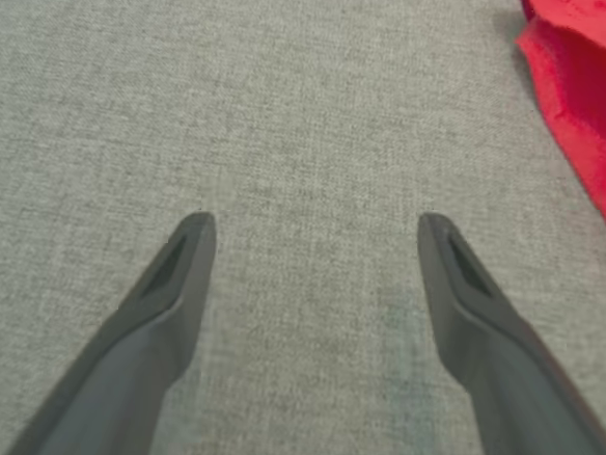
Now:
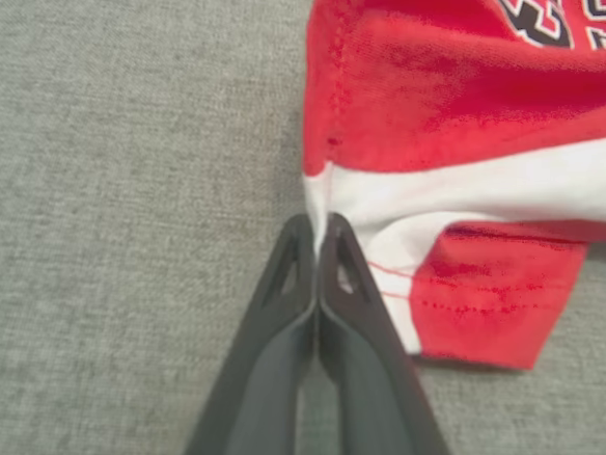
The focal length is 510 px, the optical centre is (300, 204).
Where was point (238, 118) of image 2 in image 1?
[391, 55]
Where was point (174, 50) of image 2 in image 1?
[340, 7]
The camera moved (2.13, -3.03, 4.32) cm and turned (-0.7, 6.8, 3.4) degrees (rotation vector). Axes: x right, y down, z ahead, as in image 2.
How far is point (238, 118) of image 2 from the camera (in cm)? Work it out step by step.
Same point in image 1: (391, 55)
Lens distortion: small
Without the rotation = (391, 55) rotated by (0.7, -6.8, -3.4) degrees = (321, 47)
Shift in x = 321 - 238 = 83 px
Pixels from centre = 321 - 300 = 21 px
Depth = (focal length * move right - pixels from centre * move ahead) / shift = (510 * 2.13 - 21 * 4.32) / 83 = (1086.3 - 90.72) / 83 = 995.58 / 83 = 12.0 cm
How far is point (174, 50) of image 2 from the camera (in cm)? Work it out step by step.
Same point in image 1: (340, 7)
Lens distortion: small
Without the rotation = (340, 7) rotated by (0.7, -6.8, -3.4) degrees = (267, 0)
Shift in x = 267 - 174 = 93 px
Pixels from centre = 267 - 300 = -33 px
Depth = (focal length * move right - pixels from centre * move ahead) / shift = (510 * 2.13 - (-33) * 4.32) / 93 = (1086.3 - (-142.56)) / 93 = 1228.86 / 93 = 13.2 cm
